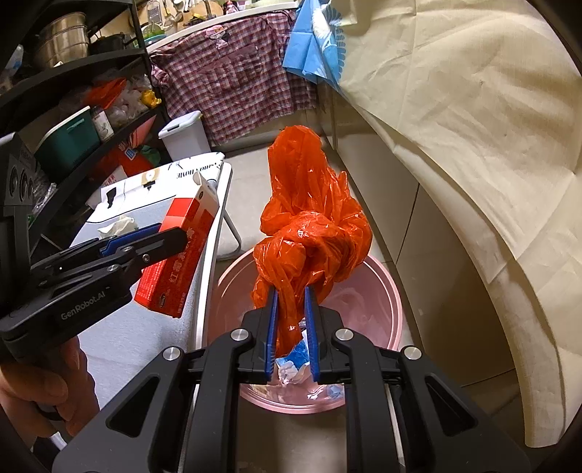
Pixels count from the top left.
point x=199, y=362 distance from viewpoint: 6.7 centimetres
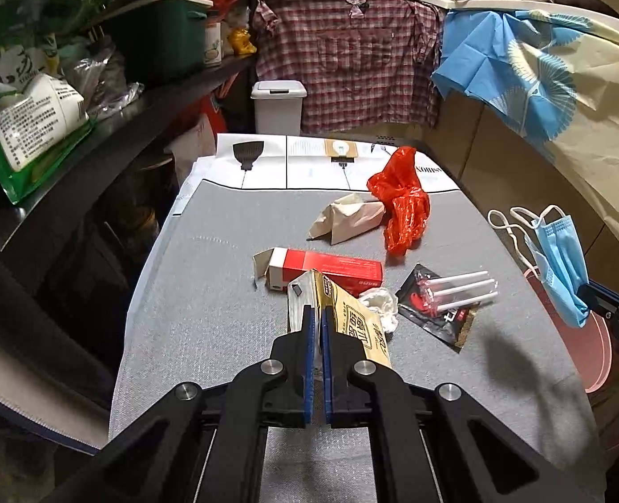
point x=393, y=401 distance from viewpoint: 6.3 centimetres
